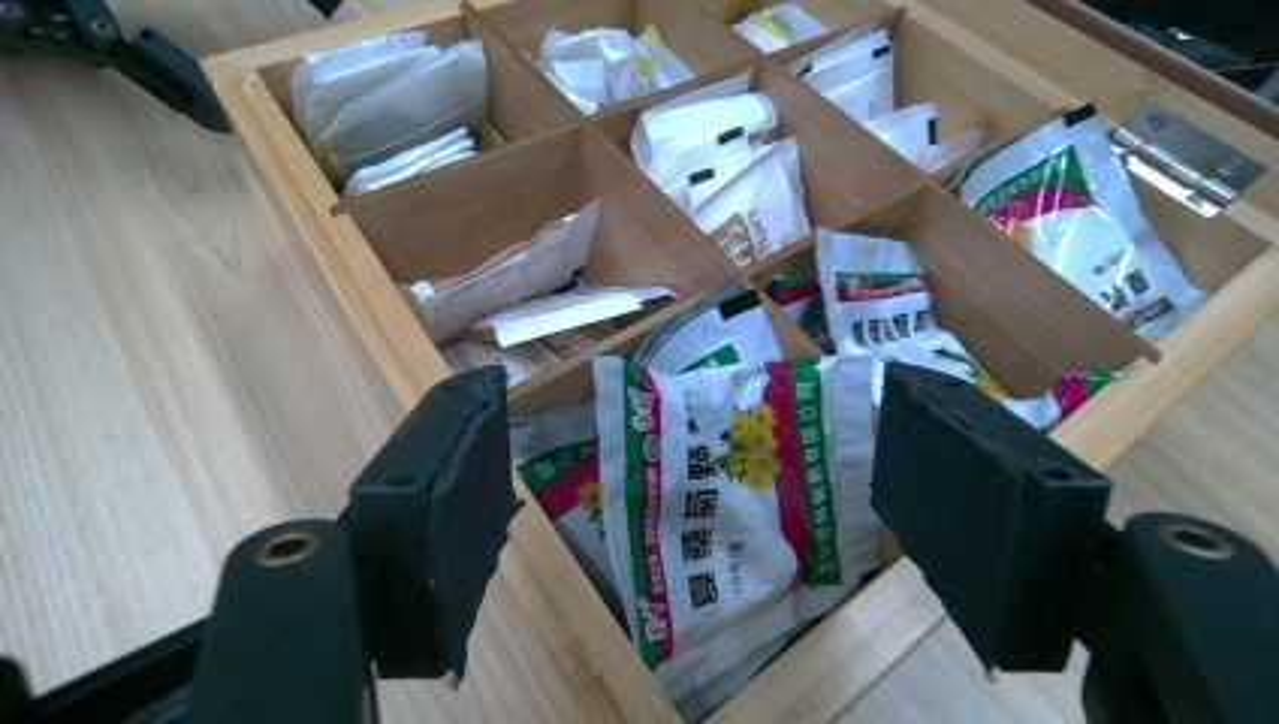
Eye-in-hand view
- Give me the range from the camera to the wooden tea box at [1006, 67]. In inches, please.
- 8.7 in.
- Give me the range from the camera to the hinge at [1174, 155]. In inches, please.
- 7.8 in.
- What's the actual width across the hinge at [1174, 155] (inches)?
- 0.8 in wide.
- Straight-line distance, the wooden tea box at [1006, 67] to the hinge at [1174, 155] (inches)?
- ~2.3 in
